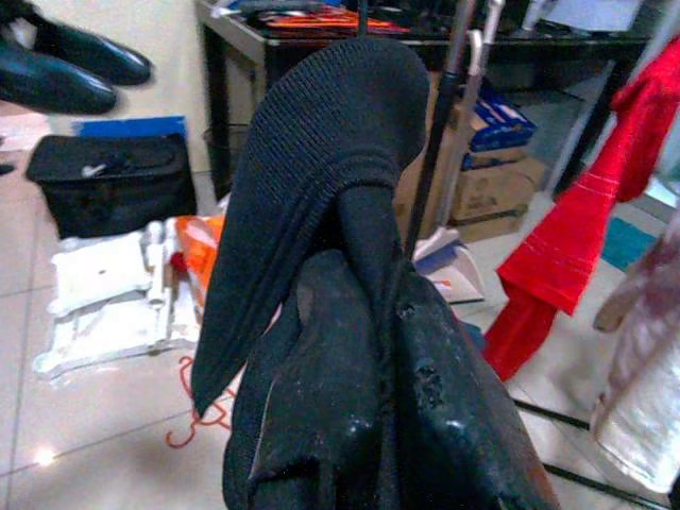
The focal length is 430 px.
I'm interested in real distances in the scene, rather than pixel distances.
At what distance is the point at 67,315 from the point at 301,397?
4.093ft

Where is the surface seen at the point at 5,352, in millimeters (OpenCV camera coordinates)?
(-796, 246, 1009)

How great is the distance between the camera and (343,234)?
3.64 inches

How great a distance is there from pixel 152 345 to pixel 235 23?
0.789 meters

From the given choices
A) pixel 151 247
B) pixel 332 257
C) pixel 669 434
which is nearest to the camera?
pixel 332 257

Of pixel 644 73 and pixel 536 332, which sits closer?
pixel 644 73

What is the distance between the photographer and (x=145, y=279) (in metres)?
1.138

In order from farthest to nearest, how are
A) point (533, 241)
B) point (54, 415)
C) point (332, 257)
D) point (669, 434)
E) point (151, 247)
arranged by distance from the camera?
point (151, 247), point (54, 415), point (533, 241), point (669, 434), point (332, 257)

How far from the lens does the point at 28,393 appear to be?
0.934 meters

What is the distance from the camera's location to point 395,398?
6.3 cm

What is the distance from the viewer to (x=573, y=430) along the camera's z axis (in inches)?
37.35

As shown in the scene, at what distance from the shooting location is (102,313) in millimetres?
1106

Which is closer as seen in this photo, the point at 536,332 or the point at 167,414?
the point at 536,332

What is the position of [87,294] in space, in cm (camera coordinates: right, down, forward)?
(-64.8, 11.7, 108.6)

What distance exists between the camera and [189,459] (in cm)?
85.0

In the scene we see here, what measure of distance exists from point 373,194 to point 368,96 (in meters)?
0.027

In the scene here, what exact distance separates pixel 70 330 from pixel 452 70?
1.054 metres

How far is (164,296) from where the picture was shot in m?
1.099

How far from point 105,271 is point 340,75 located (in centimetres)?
123.9

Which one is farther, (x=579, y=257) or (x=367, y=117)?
(x=579, y=257)

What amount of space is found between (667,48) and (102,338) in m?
1.204

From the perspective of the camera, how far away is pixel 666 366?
1.643 feet

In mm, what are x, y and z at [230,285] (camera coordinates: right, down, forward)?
(-28, 9, 109)
